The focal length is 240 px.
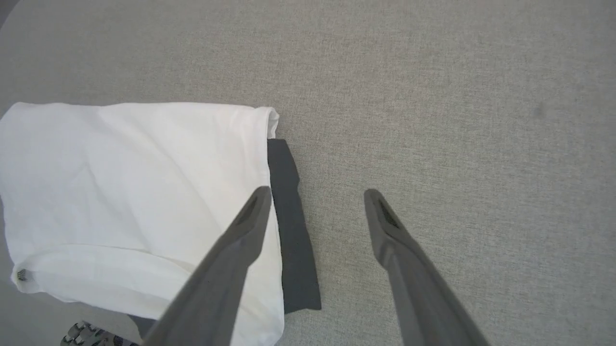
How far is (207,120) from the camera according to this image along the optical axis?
0.656 ft

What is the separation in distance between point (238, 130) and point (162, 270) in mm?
133

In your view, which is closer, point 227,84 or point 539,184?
point 539,184

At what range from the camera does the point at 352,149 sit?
0.194 meters

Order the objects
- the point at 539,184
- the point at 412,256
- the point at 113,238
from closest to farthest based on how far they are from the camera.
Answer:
the point at 412,256, the point at 539,184, the point at 113,238

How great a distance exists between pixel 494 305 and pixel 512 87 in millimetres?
167

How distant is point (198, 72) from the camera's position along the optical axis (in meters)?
0.241

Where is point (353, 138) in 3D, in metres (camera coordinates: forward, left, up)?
(0.196, -0.038, 0.028)

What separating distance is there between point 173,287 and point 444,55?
0.298 meters

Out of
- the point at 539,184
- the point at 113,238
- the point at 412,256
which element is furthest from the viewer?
the point at 113,238

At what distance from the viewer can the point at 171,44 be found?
26.1 centimetres

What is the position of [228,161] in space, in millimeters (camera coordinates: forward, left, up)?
(190, 64, 9)

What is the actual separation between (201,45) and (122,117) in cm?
10.9

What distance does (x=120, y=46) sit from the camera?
0.911 feet

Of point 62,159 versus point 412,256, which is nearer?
point 412,256

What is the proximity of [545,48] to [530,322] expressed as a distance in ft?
0.704

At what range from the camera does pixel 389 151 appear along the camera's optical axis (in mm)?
189

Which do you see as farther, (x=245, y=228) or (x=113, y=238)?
(x=113, y=238)

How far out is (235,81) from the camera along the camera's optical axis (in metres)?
0.230

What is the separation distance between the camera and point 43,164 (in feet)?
0.756

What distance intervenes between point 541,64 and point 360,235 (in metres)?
0.204

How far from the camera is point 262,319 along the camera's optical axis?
171mm

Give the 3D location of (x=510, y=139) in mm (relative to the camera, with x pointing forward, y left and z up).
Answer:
(176, -154, 25)
